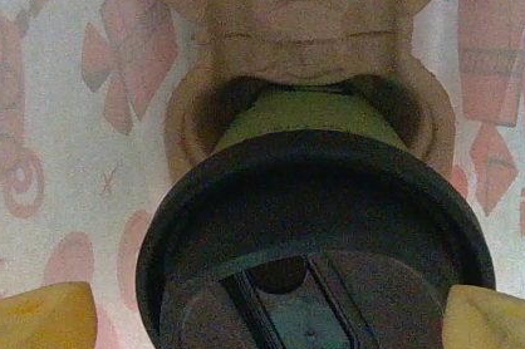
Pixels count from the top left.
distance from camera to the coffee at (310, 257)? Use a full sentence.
Looking through the camera, the coffee at (310, 257) is about 8.7 cm away.
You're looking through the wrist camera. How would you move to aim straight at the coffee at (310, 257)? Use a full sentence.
The alignment correction needed for the coffee at (310, 257) in the end effector's frame is 0.7 cm right and 1.3 cm up.
